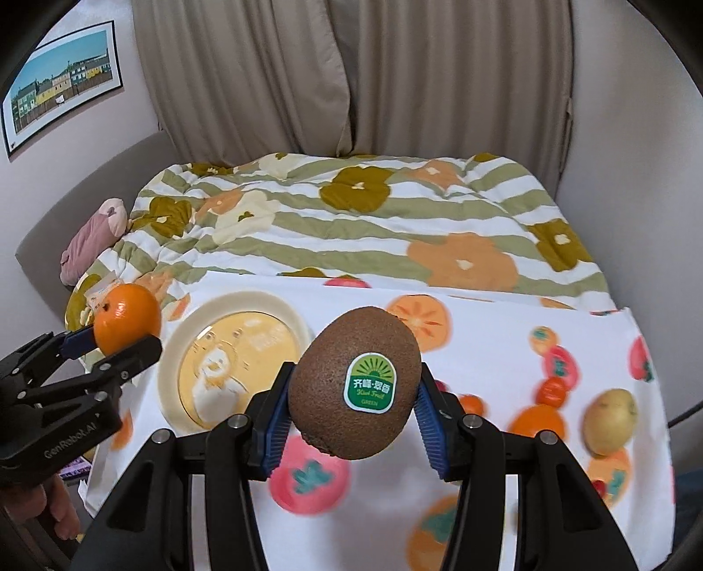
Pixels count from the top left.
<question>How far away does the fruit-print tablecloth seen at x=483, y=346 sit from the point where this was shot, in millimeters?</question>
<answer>280 millimeters.</answer>
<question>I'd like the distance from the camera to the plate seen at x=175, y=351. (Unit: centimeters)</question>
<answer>28.6 centimeters.</answer>
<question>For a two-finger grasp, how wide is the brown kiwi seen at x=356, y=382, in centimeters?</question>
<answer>4.6 centimeters.</answer>
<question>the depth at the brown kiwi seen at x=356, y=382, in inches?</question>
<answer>3.4 inches.</answer>
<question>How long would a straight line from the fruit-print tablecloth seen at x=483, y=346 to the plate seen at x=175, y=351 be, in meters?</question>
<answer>0.375 meters.</answer>
